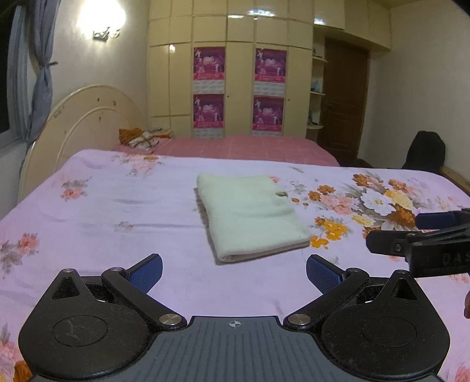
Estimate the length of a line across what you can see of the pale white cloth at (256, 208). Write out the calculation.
Actual size ≈ 18.2 cm
Edges: (208, 220), (290, 201)
Apparent size = √((290 − 208)² + (220 − 201)²) = 84 px
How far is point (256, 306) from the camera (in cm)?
29.3
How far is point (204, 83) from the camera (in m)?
2.433
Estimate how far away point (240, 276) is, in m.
0.341
